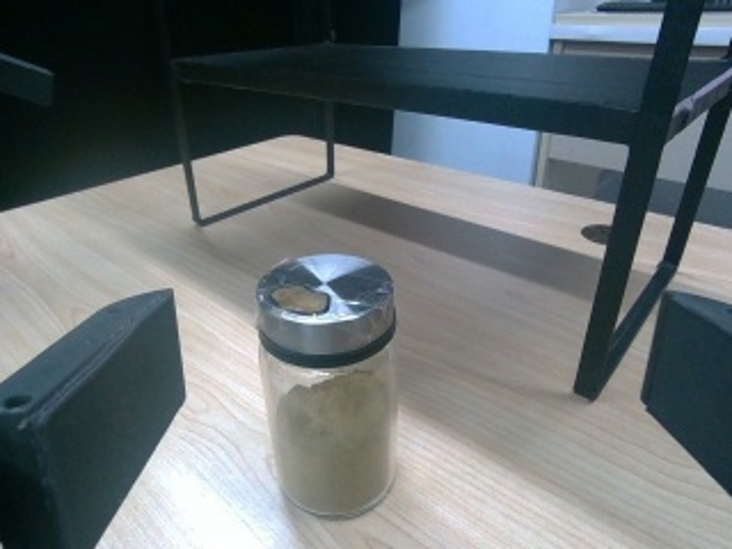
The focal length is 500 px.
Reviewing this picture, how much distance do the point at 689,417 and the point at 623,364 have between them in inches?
14.09

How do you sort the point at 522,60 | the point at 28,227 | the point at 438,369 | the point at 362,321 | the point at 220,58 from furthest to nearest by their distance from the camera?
the point at 28,227 → the point at 220,58 → the point at 522,60 → the point at 438,369 → the point at 362,321

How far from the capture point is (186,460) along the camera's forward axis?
0.331 metres

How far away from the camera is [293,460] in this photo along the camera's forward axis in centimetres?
27.6

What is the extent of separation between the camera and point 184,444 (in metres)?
0.343

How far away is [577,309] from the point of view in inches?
18.81

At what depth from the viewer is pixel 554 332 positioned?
44.7cm

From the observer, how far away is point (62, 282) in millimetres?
551

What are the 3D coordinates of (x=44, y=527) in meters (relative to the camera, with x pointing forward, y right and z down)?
(0.062, -0.040, 0.032)

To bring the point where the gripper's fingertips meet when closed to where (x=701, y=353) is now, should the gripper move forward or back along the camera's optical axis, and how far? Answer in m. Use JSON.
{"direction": "back", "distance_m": 0.030}

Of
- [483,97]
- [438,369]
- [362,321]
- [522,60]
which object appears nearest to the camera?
[362,321]

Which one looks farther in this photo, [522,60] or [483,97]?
[522,60]

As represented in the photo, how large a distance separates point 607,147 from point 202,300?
1511 mm

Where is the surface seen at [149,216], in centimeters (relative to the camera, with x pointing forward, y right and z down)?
(71.7, -31.2, -8.4)

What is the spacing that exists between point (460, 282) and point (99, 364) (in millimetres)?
481

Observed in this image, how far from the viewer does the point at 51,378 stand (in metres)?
0.066

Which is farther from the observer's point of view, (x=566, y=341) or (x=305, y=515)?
(x=566, y=341)

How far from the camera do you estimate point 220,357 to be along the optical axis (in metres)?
0.427

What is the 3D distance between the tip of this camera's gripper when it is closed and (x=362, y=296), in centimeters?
13.4

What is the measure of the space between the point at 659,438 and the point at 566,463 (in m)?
0.074

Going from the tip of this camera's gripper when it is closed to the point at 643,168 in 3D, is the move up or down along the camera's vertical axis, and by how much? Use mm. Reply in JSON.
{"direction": "up", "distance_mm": 67}

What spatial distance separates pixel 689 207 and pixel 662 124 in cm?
30.5

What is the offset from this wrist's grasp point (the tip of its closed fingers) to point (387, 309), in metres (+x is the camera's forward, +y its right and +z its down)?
(0.133, 0.001, 0.011)

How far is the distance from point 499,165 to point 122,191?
1377mm

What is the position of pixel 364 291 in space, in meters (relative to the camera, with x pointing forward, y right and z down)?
(0.248, -0.001, 0.009)

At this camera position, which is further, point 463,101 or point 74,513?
point 463,101

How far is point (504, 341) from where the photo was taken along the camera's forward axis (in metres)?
0.438
